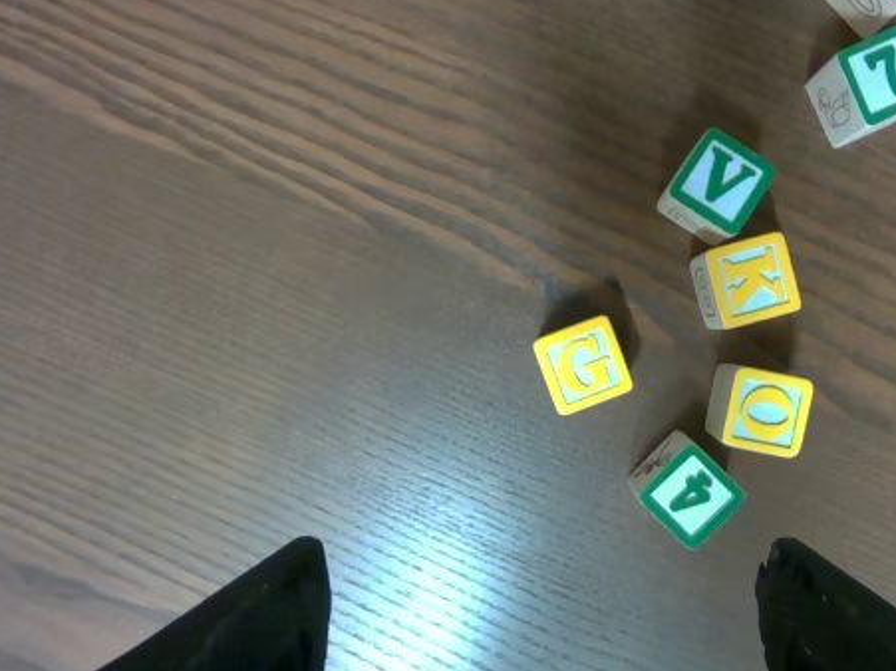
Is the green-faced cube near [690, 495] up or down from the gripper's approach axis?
down
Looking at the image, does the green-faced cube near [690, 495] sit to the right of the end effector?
yep
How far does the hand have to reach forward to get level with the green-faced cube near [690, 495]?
roughly 12.1cm
